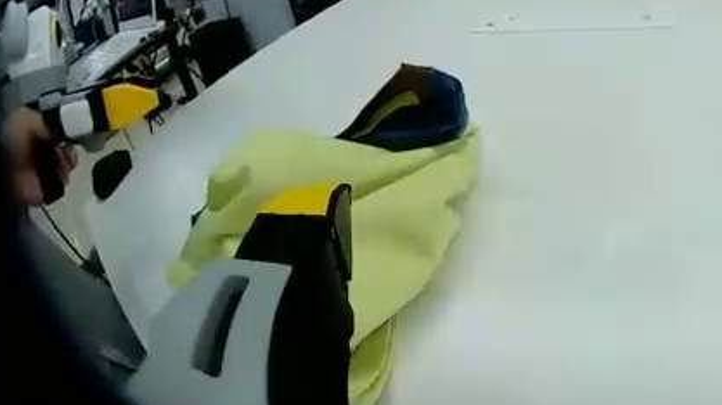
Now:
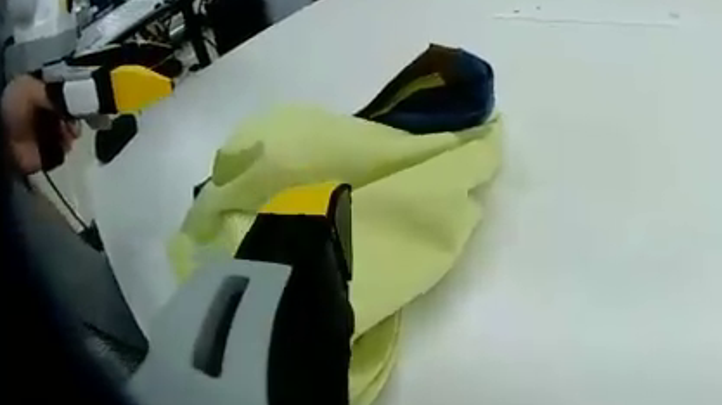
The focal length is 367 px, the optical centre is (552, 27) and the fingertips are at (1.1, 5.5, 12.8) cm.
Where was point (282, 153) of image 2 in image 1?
[269, 176]
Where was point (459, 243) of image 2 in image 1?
[439, 252]
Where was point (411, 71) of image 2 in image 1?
[387, 92]
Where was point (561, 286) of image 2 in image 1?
[540, 290]
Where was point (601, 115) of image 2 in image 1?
[575, 121]
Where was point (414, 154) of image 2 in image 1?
[394, 171]
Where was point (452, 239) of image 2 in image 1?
[432, 249]
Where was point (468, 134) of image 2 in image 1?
[445, 148]
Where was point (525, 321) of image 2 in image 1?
[507, 326]
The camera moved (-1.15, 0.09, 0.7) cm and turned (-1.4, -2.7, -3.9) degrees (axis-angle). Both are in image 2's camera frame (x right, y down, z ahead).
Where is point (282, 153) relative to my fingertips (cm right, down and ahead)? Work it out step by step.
Match in image 1: (269, 176)
Lens distortion: too large to triangulate
Estimated depth ≈ 17.0 cm
Right of the camera ≈ -16.6 cm
Down from the camera ≈ 7.7 cm
Offset = (right, down, depth) - fingertips = (-16.6, 7.7, 17.0) - (1.1, 5.5, 12.8) = (-17.7, 2.2, 4.2) cm
Would closing now pinch that exact spot? no
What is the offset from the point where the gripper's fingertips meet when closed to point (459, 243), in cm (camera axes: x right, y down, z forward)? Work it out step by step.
Match in image 1: (439, 252)
Lens distortion: too large to triangulate
Estimated depth ≈ 17.2 cm
Right of the camera ≈ -5.1 cm
Down from the camera ≈ 11.9 cm
Offset = (right, down, depth) - fingertips = (-5.1, 11.9, 17.2) - (1.1, 5.5, 12.8) = (-6.2, 6.4, 4.4) cm
Would closing now pinch that exact spot? no
